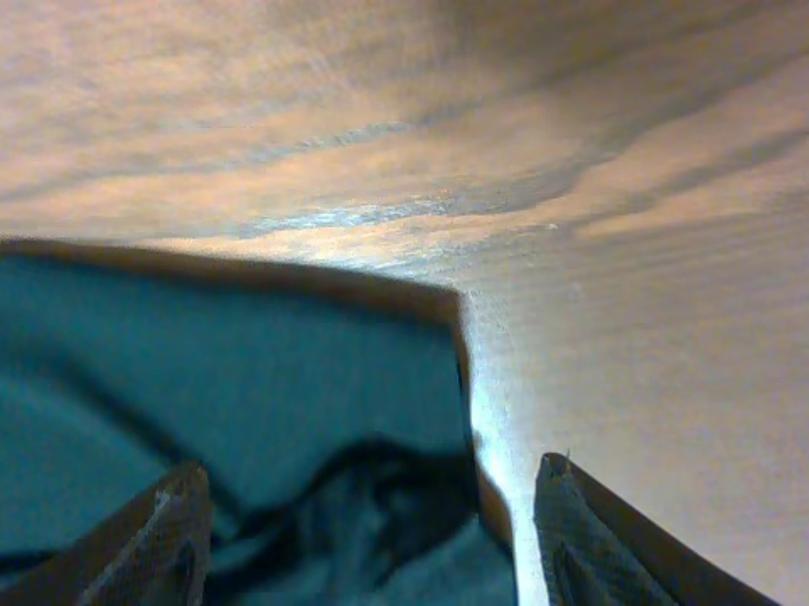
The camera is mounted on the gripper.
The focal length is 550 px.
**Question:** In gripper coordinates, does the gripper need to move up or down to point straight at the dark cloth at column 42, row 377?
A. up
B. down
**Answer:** B. down

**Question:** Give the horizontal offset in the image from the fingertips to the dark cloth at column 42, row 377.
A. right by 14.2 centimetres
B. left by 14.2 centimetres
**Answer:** B. left by 14.2 centimetres

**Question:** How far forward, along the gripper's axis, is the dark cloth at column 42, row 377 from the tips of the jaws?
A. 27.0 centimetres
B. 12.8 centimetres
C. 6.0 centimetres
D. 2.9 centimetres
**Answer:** B. 12.8 centimetres

